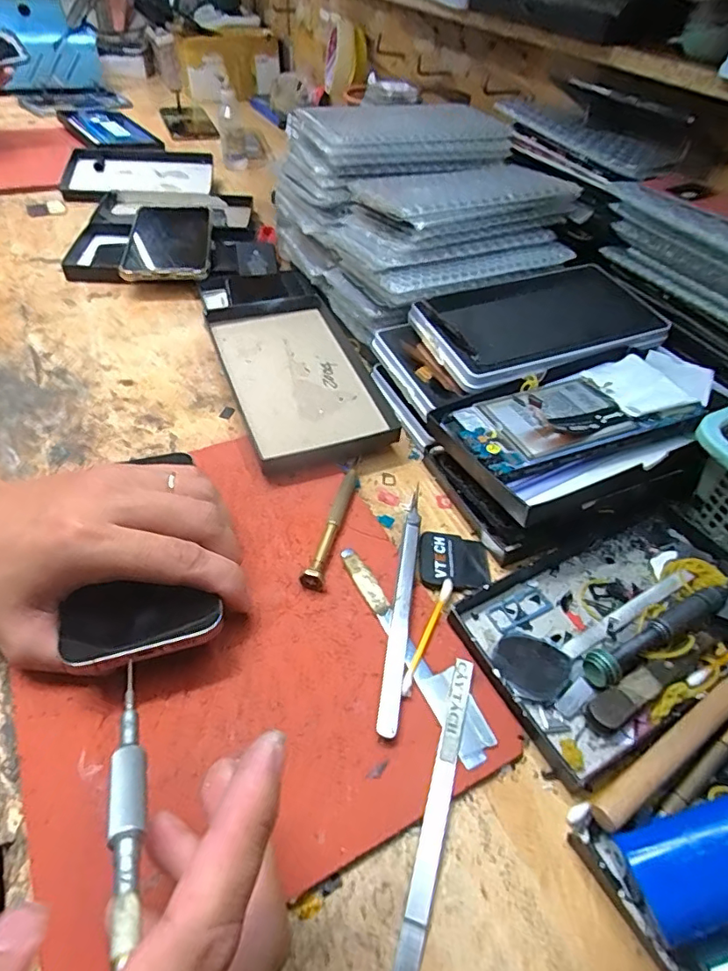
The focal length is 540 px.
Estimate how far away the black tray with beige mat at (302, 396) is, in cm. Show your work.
Opposite edges: (270, 300), (335, 462)
True span across the view ≈ 13.4 cm
Apparent span = sqrt((335 - 270)^2 + (462 - 300)^2) = 175 px
Depth = focal length * true span / apparent span = 540 * 13.4 / 175 = 41.3 cm
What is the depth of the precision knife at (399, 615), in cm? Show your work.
Opposite edges: (415, 492), (384, 741)
True span across the view ≈ 13.6 cm
Apparent span = sqrt((415 - 384)^2 + (741 - 492)^2) = 251 px
Depth = focal length * true span / apparent span = 540 * 13.6 / 251 = 29.3 cm
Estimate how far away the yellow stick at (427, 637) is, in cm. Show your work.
Opposite edges: (451, 579), (401, 696)
True span across the view ≈ 6.7 cm
Apparent span = sqrt((451 - 401)^2 + (696 - 579)^2) = 127 px
Depth = focal length * true span / apparent span = 540 * 6.7 / 127 = 28.5 cm
